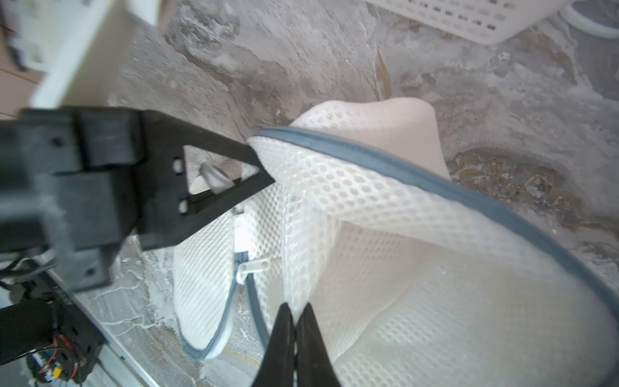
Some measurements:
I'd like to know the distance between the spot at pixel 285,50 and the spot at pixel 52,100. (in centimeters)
21.9 centimeters

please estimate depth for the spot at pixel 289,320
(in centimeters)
8.0 centimeters

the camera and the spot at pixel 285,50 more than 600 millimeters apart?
No

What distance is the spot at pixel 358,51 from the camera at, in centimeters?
22.6 centimeters

